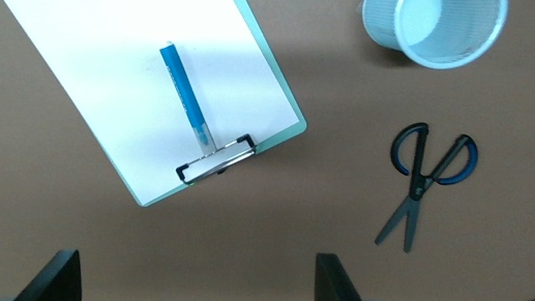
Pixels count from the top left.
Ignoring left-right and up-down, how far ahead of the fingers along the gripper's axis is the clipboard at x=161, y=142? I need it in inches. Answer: 11.8
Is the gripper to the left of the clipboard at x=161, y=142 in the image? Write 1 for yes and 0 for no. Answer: 0
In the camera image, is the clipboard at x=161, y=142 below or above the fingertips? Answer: above
